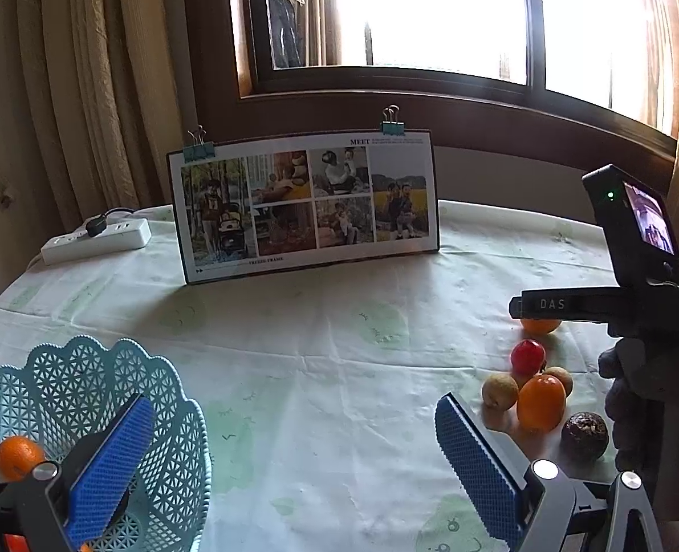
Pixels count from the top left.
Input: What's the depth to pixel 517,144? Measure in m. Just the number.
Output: 0.691
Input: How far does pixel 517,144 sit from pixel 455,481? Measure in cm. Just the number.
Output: 74.8
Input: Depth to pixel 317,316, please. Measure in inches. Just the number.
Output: 12.3
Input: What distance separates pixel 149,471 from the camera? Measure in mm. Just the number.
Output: 166
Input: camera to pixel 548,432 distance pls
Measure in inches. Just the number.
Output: 7.9
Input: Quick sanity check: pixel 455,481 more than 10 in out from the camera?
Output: No
